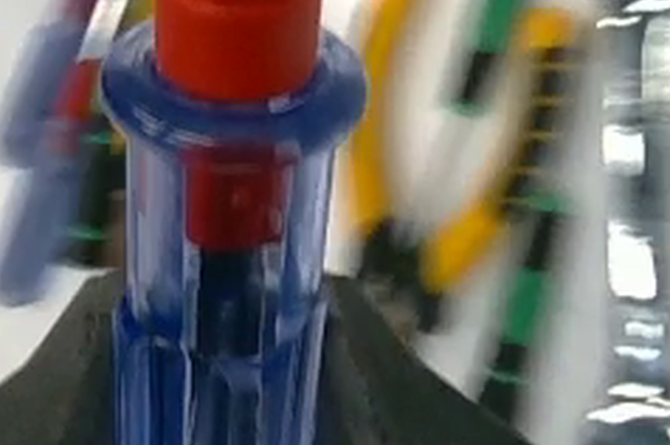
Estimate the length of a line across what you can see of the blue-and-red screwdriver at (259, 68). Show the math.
True size: about 2.5 cm
Opposite edges: (102, 75), (358, 64)
Apparent size = sqrt((358 - 102)^2 + (75 - 64)^2) = 256 px
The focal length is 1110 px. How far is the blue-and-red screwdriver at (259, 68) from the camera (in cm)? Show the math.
Distance from the camera = focal length * true size / apparent size = 1110 * 2.5 / 256 = 10.8 cm
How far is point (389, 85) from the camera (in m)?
0.333
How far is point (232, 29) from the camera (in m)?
0.099
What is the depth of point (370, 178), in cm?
32.9
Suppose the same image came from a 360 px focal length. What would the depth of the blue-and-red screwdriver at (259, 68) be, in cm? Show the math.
Distance from the camera = focal length * true size / apparent size = 360 * 2.5 / 256 = 3.5 cm
